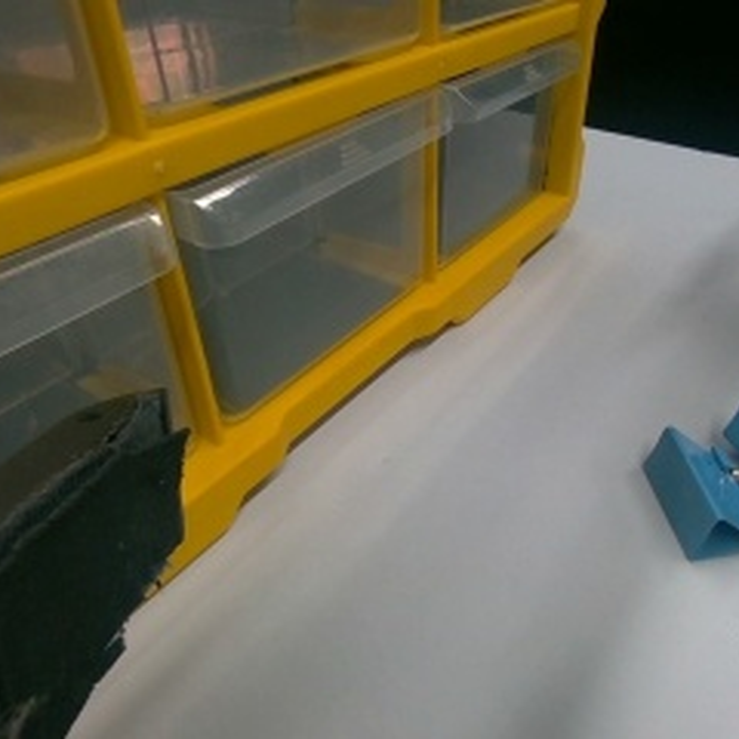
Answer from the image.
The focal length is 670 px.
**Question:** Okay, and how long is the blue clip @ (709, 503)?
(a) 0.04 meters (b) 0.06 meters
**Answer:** (a)

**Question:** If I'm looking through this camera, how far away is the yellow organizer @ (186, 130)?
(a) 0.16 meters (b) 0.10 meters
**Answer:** (a)

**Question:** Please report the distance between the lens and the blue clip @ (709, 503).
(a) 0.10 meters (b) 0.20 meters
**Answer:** (b)

